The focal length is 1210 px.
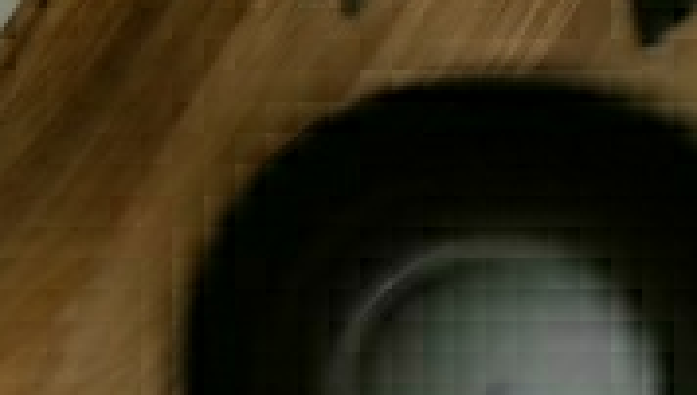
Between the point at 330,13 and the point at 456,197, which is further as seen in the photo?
the point at 330,13

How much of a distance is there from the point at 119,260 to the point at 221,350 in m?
0.07

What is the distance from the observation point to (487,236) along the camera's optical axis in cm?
36.3

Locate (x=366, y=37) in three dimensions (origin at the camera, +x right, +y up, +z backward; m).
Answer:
(0.005, 0.051, -0.382)

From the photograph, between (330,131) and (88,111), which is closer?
(330,131)

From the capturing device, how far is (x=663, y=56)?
14.86 inches

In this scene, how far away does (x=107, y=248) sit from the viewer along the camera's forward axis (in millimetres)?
373

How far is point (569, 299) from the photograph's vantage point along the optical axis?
36.3 cm

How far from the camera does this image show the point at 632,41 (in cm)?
37.9

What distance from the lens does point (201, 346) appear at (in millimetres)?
306

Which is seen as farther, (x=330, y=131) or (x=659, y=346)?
(x=659, y=346)

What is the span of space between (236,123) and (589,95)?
0.12m

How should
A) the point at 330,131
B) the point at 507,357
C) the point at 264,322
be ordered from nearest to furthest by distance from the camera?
1. the point at 330,131
2. the point at 264,322
3. the point at 507,357

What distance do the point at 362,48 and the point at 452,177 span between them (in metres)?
0.06

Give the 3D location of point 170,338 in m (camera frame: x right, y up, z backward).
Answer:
(-0.055, -0.043, -0.368)

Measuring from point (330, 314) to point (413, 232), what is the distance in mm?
35

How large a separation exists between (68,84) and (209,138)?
49mm

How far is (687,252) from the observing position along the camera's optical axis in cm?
34.3

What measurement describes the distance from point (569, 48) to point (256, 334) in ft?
0.44

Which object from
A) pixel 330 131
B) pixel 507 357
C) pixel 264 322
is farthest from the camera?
pixel 507 357

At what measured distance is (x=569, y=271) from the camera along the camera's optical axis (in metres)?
0.36

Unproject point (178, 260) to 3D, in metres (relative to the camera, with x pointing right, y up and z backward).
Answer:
(-0.053, -0.019, -0.372)

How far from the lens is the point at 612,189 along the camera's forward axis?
0.35 metres
